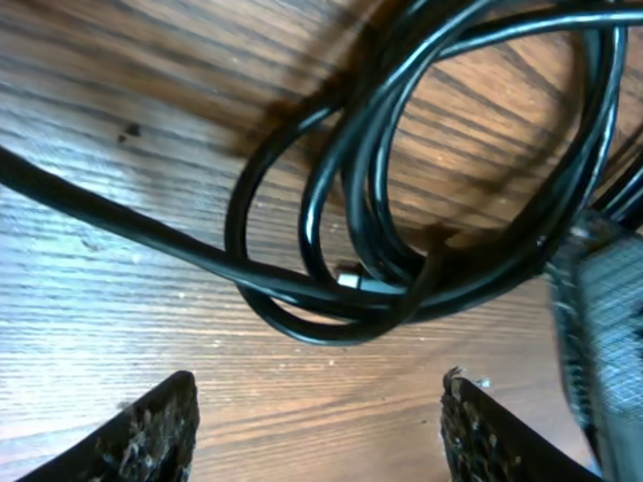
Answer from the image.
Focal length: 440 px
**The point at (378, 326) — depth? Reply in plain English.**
The z-distance from the camera to the point at (378, 326) is 10.6 centimeters.

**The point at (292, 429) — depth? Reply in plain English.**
The z-distance from the camera to the point at (292, 429) is 21.1 centimeters.

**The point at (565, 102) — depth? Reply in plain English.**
The z-distance from the camera to the point at (565, 102) is 12.0 centimeters.

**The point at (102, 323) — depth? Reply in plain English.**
The z-distance from the camera to the point at (102, 323) is 12.2 centimeters.

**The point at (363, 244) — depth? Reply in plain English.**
The z-distance from the camera to the point at (363, 244) is 11.0 centimeters.

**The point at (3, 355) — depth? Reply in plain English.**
The z-distance from the camera to the point at (3, 355) is 11.8 centimeters.

